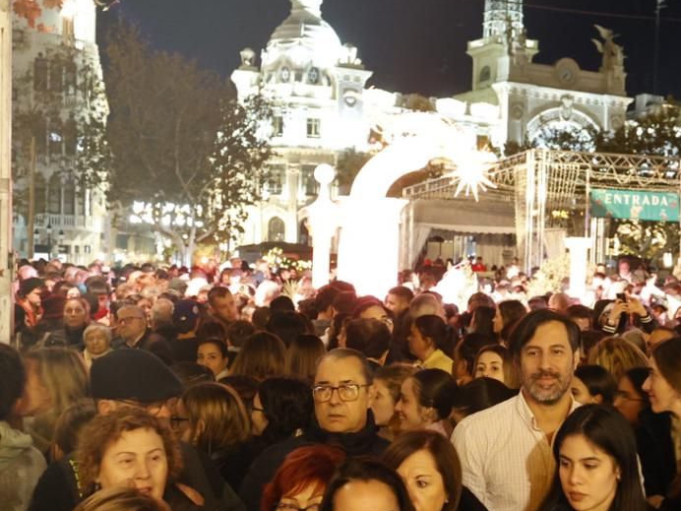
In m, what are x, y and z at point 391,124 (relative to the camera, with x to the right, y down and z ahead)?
(0.92, -2.30, 19.20)

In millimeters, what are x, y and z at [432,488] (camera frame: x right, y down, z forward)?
(297, 753, 3448)

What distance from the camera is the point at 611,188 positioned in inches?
1013

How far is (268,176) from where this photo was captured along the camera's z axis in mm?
78301

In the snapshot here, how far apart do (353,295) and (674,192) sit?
17.5 metres

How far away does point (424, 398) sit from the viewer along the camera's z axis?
17.3ft

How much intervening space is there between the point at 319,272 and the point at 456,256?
2291 centimetres

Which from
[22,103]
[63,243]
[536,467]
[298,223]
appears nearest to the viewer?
[536,467]

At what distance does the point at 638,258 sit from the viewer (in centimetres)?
2942

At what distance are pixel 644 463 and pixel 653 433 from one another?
300 mm

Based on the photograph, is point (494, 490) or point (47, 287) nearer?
point (494, 490)

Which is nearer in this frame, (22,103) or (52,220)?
(22,103)

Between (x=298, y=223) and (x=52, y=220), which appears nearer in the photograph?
(x=52, y=220)

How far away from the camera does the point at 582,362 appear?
6.45 metres

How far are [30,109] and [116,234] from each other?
30.6 m

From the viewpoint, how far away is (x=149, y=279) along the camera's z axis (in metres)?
14.9

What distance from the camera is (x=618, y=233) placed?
144ft

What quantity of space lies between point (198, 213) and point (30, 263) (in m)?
27.9

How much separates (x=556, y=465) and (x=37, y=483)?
1872 millimetres

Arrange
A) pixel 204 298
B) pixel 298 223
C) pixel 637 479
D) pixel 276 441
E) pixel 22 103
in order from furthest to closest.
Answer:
1. pixel 298 223
2. pixel 22 103
3. pixel 204 298
4. pixel 276 441
5. pixel 637 479

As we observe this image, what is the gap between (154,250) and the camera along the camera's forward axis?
242 feet

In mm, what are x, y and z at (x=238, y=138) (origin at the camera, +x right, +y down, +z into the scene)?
(-4202, -4918, 46824)

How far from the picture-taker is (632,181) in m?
28.6
